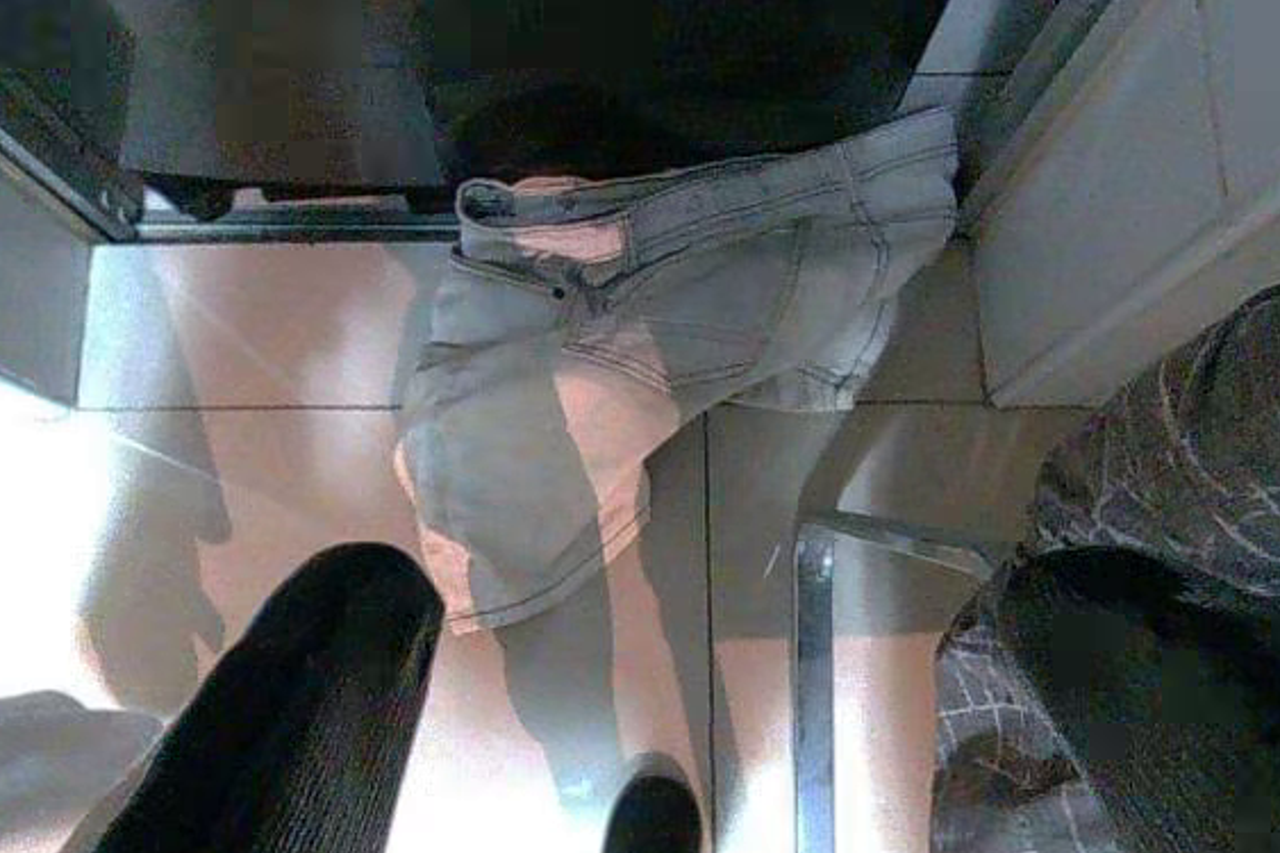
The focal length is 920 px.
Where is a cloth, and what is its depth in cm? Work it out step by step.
Location: (610, 308)
Edges: (404, 416), (885, 341)
Size in the image = √((885 - 404)² + (416 - 341)²) = 487 px
True size ≈ 33.0 cm
Distance from the camera = focal length · true size / size in the image = 920 · 33.0 / 487 = 62.3 cm
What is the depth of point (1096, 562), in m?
0.088
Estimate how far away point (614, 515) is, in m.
0.623
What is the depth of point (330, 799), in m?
0.071
